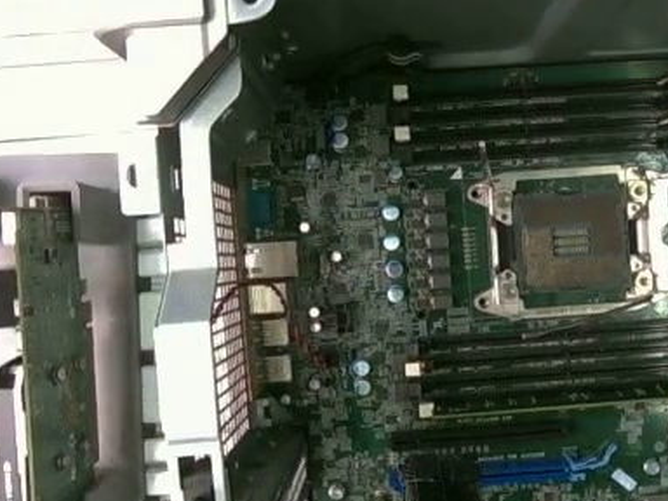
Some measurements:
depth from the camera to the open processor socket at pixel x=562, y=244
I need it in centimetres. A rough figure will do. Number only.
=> 34
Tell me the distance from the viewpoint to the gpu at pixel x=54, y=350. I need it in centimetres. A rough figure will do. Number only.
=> 32
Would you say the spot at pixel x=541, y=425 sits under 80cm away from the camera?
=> Yes.
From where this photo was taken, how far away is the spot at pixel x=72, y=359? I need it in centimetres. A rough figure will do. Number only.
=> 34
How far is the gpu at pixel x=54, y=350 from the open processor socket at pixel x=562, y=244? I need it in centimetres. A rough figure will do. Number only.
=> 25
